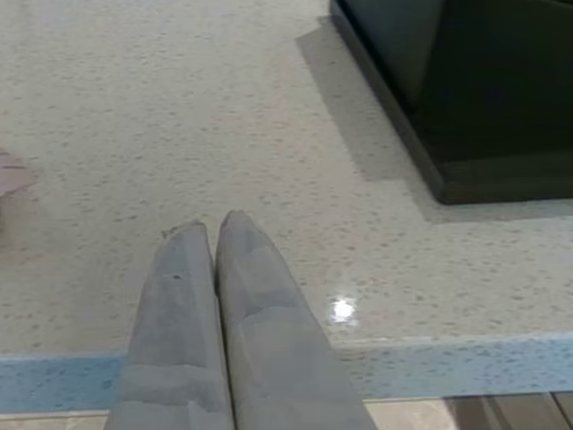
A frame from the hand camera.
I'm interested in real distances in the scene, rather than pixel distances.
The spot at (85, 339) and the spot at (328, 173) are 17.4 cm apart.
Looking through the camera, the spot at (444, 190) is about 40.0 cm away.
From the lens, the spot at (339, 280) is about 35.6 cm away.
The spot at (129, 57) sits 50.3 cm from the camera.
